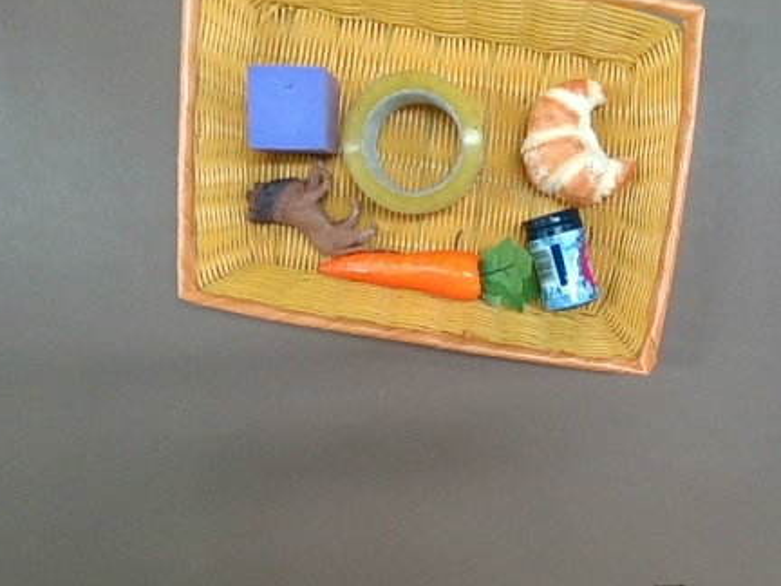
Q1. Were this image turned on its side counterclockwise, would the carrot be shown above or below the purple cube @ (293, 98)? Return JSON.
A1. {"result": "above"}

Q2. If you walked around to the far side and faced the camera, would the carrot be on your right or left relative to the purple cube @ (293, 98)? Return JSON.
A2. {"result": "left"}

